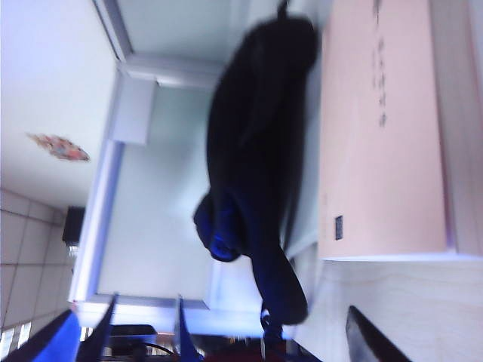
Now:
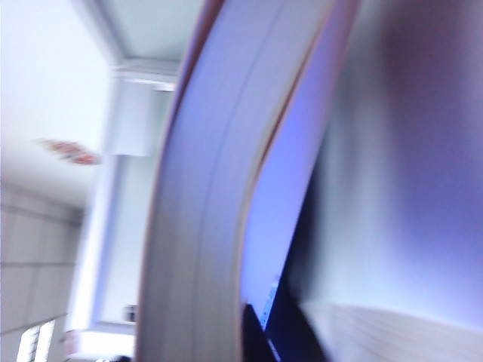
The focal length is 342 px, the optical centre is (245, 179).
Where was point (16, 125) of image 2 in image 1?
[12, 117]
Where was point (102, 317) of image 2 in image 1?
[102, 291]
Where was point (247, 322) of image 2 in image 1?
on the gripper
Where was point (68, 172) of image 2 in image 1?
[56, 168]
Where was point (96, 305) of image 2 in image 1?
[97, 279]
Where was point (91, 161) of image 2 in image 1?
[78, 157]
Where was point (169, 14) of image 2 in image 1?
[174, 14]
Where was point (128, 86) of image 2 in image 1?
[132, 78]
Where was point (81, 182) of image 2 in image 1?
[67, 179]
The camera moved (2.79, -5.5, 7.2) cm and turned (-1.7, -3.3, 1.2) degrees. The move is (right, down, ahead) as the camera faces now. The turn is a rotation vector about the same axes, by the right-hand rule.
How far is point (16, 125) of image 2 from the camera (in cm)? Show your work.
In image 1: (12, 117)
Lens distortion: small
Corrected for the turn = (12, 117) rotated by (1.7, 3.3, -1.2) degrees = (37, 113)
Disparity in x = 37 - 16 = 21 px
Pixels from centre = 37 - 245 = -208 px
Depth = (focal length × move right - pixels from centre × move ahead) / disparity = (342 × 2.79 - (-208) × 7.2) / 21 = (954.18 - (-1497.6)) / 21 = 2451.78 / 21 = 116.8 cm
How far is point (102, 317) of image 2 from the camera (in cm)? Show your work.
In image 1: (102, 291)
Lens distortion: small
Corrected for the turn = (102, 291) rotated by (1.7, 3.3, -1.2) degrees = (128, 280)
Disparity in y = 280 - 317 = -37 px
Pixels from centre = 280 - 179 = 101 px
Depth = (focal length × move down - pixels from centre × move ahead) / disparity = (342 × (-5.5) - 101 × 7.2) / (-37) = (-1881 - 727.2) / (-37) = -2608.2 / (-37) = 70.5 cm
